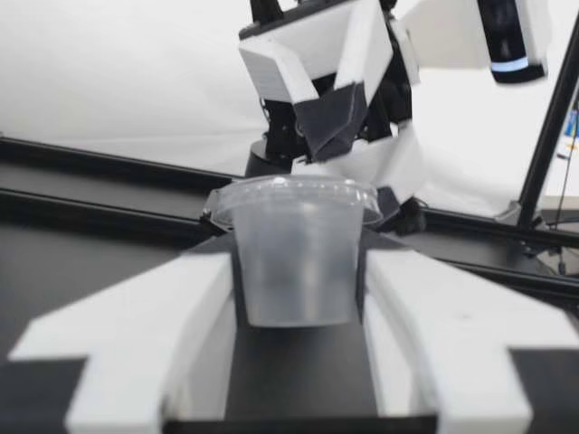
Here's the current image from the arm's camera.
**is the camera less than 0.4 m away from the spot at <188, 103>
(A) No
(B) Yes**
(A) No

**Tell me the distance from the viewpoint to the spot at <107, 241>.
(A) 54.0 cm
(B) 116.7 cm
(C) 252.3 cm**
(A) 54.0 cm

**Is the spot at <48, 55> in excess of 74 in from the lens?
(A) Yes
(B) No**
(B) No

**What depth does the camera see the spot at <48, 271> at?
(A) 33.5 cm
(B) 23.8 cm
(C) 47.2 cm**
(C) 47.2 cm

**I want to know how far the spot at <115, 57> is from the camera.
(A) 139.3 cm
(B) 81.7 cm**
(B) 81.7 cm

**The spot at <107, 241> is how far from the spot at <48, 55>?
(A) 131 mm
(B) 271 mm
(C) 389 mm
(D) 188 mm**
(C) 389 mm

